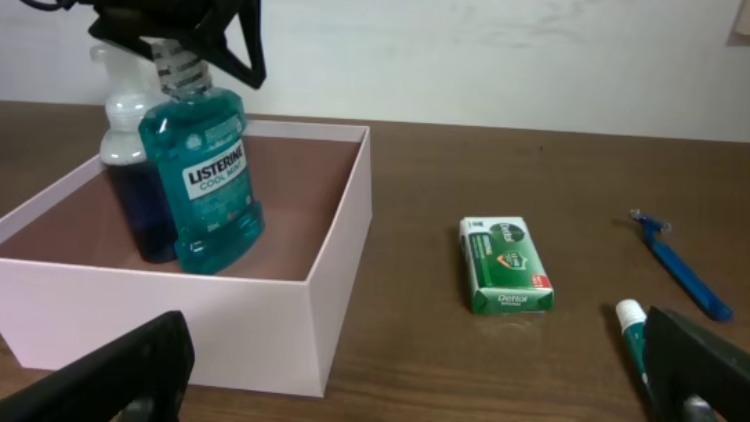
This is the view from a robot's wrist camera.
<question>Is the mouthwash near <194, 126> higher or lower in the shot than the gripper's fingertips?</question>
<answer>In the shot, the mouthwash near <194, 126> appears higher than the gripper's fingertips.</answer>
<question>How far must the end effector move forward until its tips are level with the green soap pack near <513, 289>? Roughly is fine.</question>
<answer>18 cm along the approach axis.</answer>
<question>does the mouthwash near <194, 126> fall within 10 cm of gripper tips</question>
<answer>no</answer>
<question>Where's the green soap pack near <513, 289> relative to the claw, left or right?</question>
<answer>Right.</answer>
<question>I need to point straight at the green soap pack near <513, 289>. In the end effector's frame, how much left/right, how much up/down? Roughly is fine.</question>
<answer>You'd move 7 cm to the right and 13 cm down.</answer>
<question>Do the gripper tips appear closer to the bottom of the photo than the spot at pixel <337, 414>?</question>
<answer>No.</answer>
